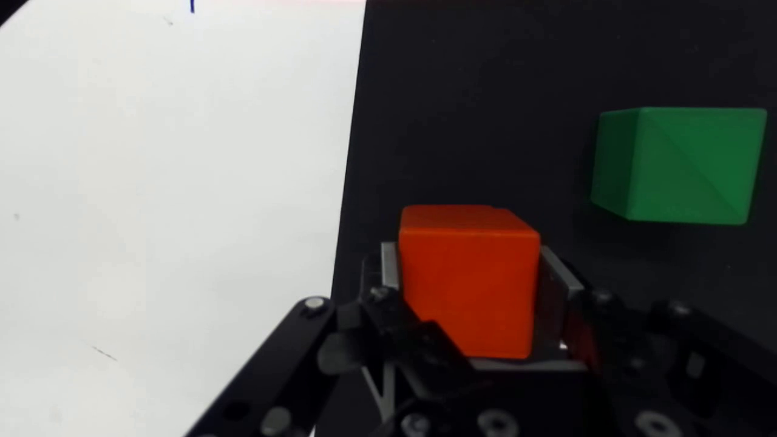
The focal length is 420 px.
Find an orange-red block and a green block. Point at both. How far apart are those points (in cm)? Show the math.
Orange-red block: pixel (467, 285), depth ≈ 16.0 cm
Green block: pixel (692, 167), depth ≈ 17.9 cm
Offset in the image plane ≈ 11.2 cm
Depth offset = 17.9 - 16.0 = 1.9 cm
Distance = √(offset in the image plane² + depth offset²) = √(11.2² + 1.9²) = 11.4 cm
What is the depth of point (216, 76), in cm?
25.3
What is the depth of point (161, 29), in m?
0.25
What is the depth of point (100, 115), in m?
0.27
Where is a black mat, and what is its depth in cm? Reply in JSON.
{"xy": [467, 91], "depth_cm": 23.4}
